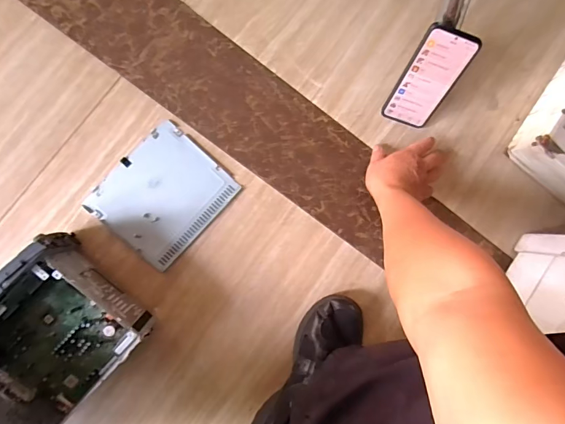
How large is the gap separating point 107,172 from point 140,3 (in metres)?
0.273

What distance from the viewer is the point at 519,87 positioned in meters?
0.675

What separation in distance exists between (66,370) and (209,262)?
24.8cm

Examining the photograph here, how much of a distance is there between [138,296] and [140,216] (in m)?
0.122

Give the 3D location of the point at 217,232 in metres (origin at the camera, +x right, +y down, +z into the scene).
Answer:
(-0.101, 0.032, 0.608)

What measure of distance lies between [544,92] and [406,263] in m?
0.532

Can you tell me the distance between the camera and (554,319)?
1.575ft

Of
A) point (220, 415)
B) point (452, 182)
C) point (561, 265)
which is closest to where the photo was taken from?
point (561, 265)

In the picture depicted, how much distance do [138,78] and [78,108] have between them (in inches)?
3.96

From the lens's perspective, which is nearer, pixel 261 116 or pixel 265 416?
pixel 265 416

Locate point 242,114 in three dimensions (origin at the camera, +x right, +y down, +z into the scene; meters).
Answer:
(-0.063, -0.156, 0.621)

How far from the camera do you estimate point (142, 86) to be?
61.1cm

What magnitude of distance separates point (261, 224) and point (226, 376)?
0.241 metres

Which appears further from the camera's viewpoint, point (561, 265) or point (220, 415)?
point (220, 415)

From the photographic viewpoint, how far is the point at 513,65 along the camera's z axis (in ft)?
2.201

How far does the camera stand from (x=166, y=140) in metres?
0.610

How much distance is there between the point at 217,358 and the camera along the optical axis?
60.1cm

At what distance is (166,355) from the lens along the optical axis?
59.6 cm

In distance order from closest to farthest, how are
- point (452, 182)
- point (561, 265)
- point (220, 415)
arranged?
point (561, 265)
point (220, 415)
point (452, 182)

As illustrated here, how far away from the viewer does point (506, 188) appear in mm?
663

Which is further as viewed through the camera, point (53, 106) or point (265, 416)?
point (53, 106)

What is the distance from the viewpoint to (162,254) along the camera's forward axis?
0.596 m

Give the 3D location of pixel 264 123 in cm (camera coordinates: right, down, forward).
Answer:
(-2.7, -14.2, 62.2)
